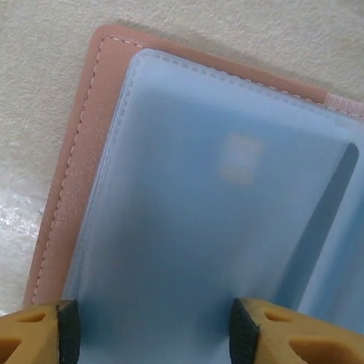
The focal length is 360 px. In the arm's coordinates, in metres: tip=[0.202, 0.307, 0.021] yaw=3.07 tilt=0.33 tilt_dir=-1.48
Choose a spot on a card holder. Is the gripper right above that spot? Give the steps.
Card holder: at (67, 196)
Where the gripper would land: (155, 314)
Gap right in the image ≈ -0.025 m
Gap up in the image ≈ 0.029 m
Image right, in the arm's axes = (cos(yaw), sin(yaw)) = (cos(3.07), sin(3.07)) = (-0.997, 0.072)
Image up, in the arm's axes = (-sin(yaw), cos(yaw)) = (-0.072, -0.997)
Move = gap right × image right + gap up × image up = -0.025 × (-0.997, 0.072) + 0.029 × (-0.072, -0.997) = (0.023, -0.031) m
Goal = tip + move = (0.202, 0.307) + (0.023, -0.031) = (0.225, 0.276) m
Length of the move = √(0.023² + (-0.031)²) = 0.039 m
Lined up (within 0.02 m)? 0.039 ≥ 0.02, so no
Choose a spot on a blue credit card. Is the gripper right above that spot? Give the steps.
Blue credit card: at (228, 205)
Where the gripper would land: (155, 314)
Gap right in the image ≈ 0.018 m
Gap up in the image ≈ 0.029 m
Image right, in the arm's axes = (cos(yaw), sin(yaw)) = (cos(3.07), sin(3.07)) = (-0.997, 0.072)
Image up, in the arm's axes = (-sin(yaw), cos(yaw)) = (-0.072, -0.997)
Move = gap right × image right + gap up × image up = 0.018 × (-0.997, 0.072) + 0.029 × (-0.072, -0.997) = (-0.020, -0.028) m
Goal = tip + move = (0.202, 0.307) + (-0.020, -0.028) = (0.182, 0.279) m
Length of the move = √((-0.020)² + (-0.028)²) = 0.034 m
Lined up (within 0.02 m)? 0.034 ≥ 0.02, so no
